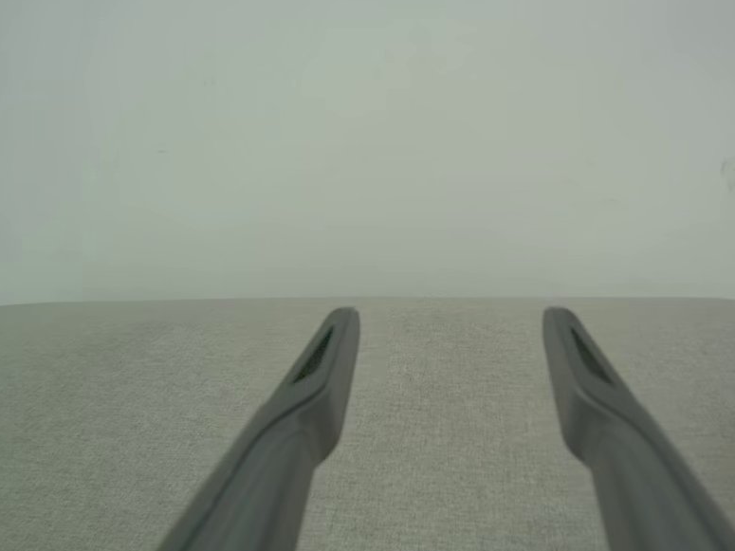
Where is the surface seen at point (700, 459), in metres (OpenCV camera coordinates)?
(0.203, 0.113, 0.250)

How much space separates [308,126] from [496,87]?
0.263 metres

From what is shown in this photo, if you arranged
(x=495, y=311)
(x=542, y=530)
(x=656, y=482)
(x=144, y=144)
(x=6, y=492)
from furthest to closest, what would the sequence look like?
(x=144, y=144) > (x=495, y=311) > (x=6, y=492) > (x=542, y=530) > (x=656, y=482)

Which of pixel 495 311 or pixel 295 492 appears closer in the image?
pixel 295 492

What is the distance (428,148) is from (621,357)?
395mm

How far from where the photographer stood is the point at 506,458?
0.274m

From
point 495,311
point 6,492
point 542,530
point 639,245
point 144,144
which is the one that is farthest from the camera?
point 144,144

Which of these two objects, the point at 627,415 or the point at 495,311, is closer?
the point at 627,415

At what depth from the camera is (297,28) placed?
0.633m

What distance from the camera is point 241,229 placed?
30.04 inches

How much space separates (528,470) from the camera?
262 millimetres

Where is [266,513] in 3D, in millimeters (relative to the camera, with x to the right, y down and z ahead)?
(-14, 34, 67)

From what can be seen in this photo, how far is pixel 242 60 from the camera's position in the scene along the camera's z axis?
0.669 metres

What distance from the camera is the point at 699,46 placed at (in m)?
0.505

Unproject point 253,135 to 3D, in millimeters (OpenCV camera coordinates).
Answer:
(-159, -201, 703)

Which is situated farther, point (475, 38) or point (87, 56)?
point (87, 56)

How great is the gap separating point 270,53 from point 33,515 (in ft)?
1.878

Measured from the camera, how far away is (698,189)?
0.560 meters

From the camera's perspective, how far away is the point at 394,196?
0.677 meters

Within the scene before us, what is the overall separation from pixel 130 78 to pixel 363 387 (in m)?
0.614

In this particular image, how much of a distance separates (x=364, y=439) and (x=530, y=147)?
46.4cm

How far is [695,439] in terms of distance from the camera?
0.865ft

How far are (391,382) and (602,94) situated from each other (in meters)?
0.463
